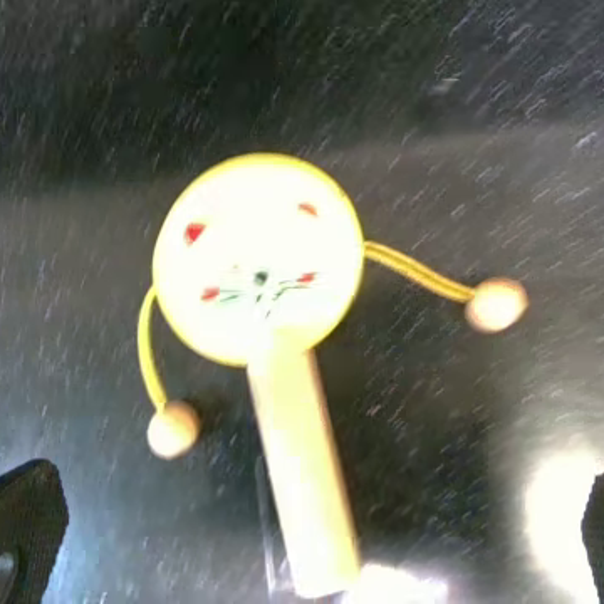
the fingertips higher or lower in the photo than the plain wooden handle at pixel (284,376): Lower.
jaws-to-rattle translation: Left by 0.6 inches, up by 1.1 inches, forward by 1.5 inches.
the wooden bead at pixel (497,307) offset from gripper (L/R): Right by 1.5 inches.
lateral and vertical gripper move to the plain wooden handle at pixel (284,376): Left by 0.4 inches, up by 0.2 inches.
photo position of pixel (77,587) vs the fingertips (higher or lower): Lower.
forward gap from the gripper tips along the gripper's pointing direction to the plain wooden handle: 0.9 inches.
